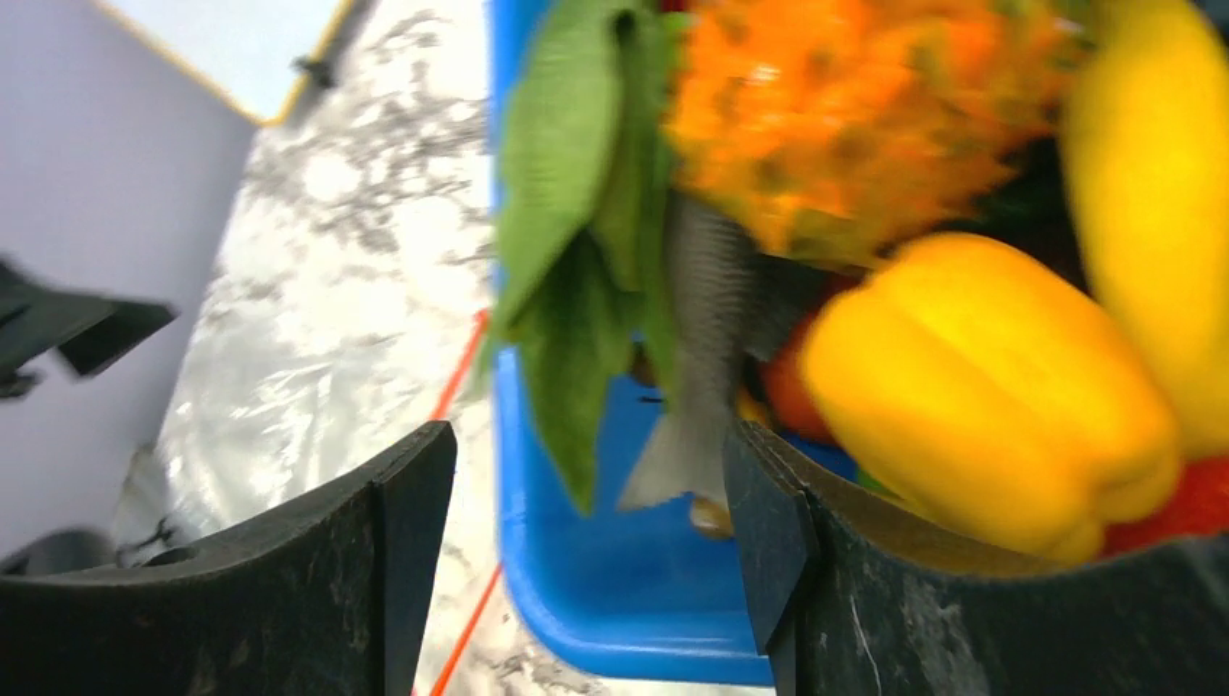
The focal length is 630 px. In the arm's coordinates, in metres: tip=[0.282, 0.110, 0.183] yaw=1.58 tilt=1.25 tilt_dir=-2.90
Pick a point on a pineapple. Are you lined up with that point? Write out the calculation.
Pineapple: pixel (860, 108)
Where the gripper would land if it went straight down: (822, 483)
Offset right in the image ≈ 0.069 m
Offset up in the image ≈ 0.065 m
Image right, in the arm's axes = (cos(yaw), sin(yaw)) = (cos(1.58), sin(1.58)) = (-0.009, 1.000)
Image up, in the arm's axes = (-sin(yaw), cos(yaw)) = (-1.000, -0.009)
Move = offset right × image right + offset up × image up = 0.069 × (-0.009, 1.000) + 0.065 × (-1.000, -0.009) = (-0.066, 0.068) m
Target = tip + move = (0.282, 0.110) + (-0.066, 0.068) = (0.216, 0.178) m
Length of the move = √((-0.066)² + 0.068²) = 0.095 m
Lined up (within 0.02 m)? 0.095 ≥ 0.02, so no
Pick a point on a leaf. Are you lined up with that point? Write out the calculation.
Leaf: pixel (577, 322)
Where the gripper would land if it went straight down: (822, 483)
Offset right in the image ≈ -0.039 m
Offset up in the image ≈ 0.047 m
Image right, in the arm's axes = (cos(yaw), sin(yaw)) = (cos(1.58), sin(1.58)) = (-0.009, 1.000)
Image up, in the arm's axes = (-sin(yaw), cos(yaw)) = (-1.000, -0.009)
Move = offset right × image right + offset up × image up = -0.039 × (-0.009, 1.000) + 0.047 × (-1.000, -0.009) = (-0.047, -0.039) m
Target = tip + move = (0.282, 0.110) + (-0.047, -0.039) = (0.235, 0.071) m
Length of the move = √((-0.047)² + (-0.039)²) = 0.061 m
Lined up (within 0.02 m)? 0.061 ≥ 0.02, so no
